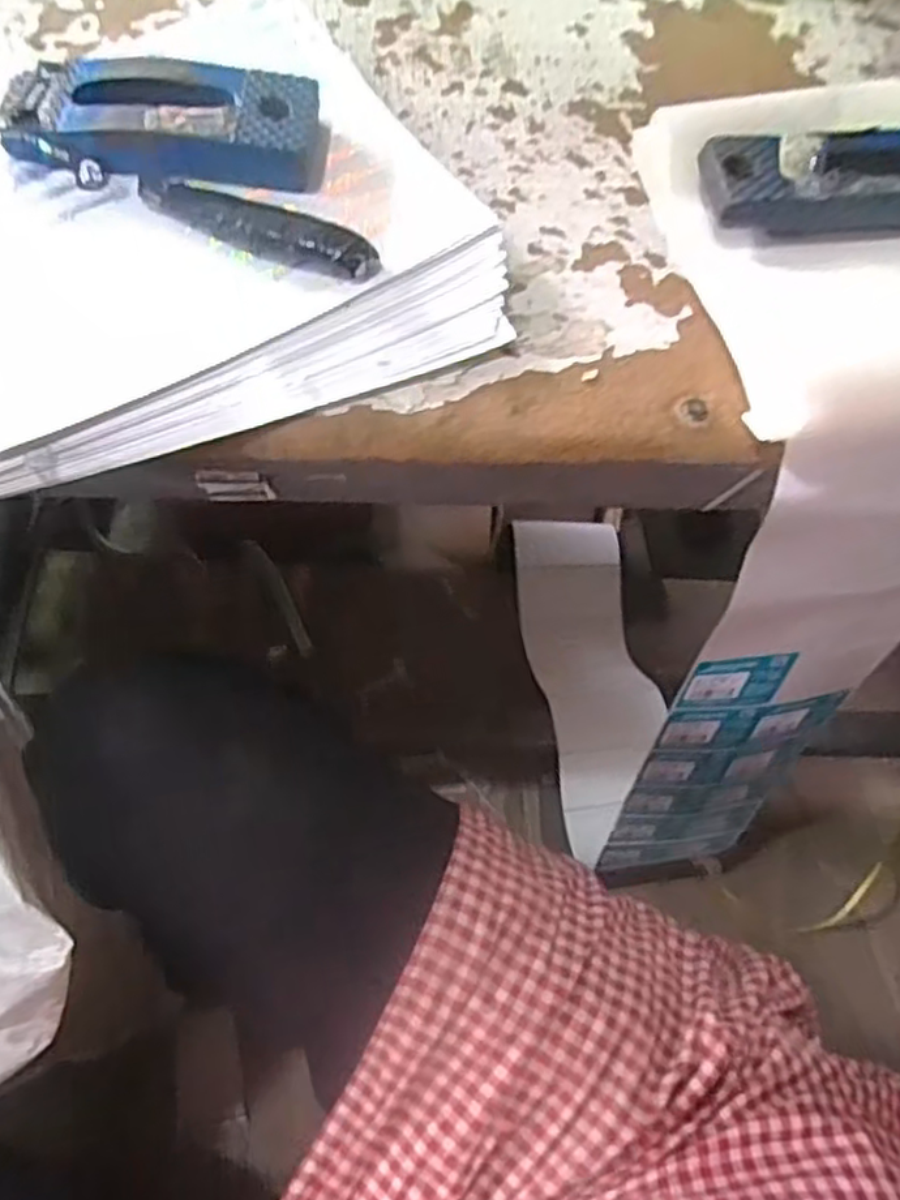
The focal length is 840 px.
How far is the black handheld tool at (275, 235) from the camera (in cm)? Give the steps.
Edge pixels: (139, 195), (380, 260)
True size across the line of sight ≈ 10.6 cm
Apparent size = √((380 - 139)² + (260 - 195)²) = 250 px
Depth = focal length · true size / apparent size = 840 · 10.6 / 250 = 35.6 cm
